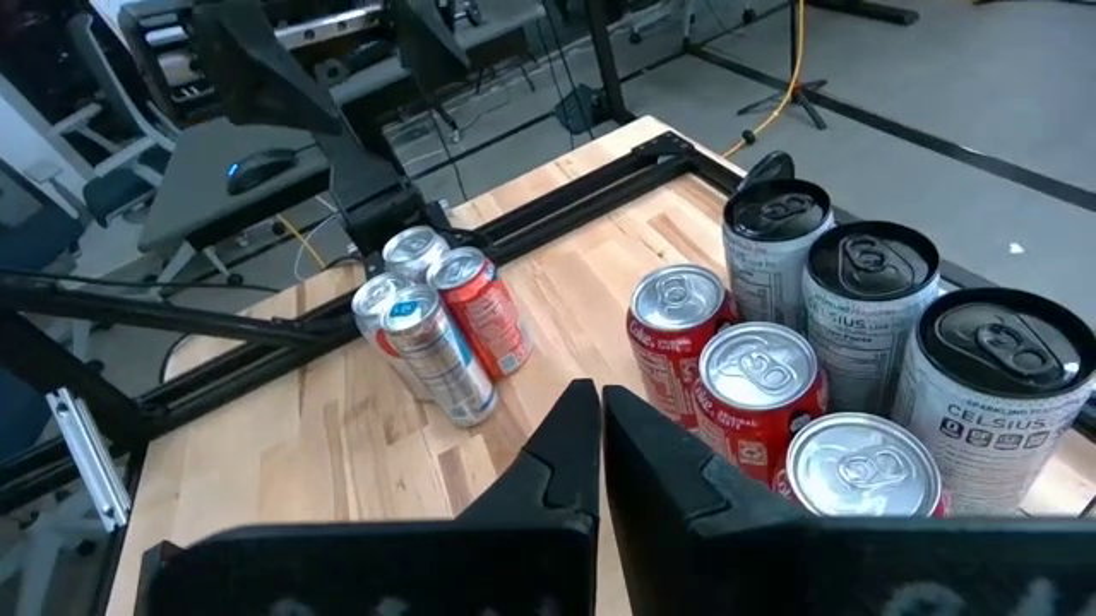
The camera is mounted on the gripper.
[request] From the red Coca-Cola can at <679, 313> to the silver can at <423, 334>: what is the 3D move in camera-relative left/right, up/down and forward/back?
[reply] Left 6.9in, down 0.7in and forward 5.2in
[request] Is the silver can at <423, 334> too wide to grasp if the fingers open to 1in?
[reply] Yep
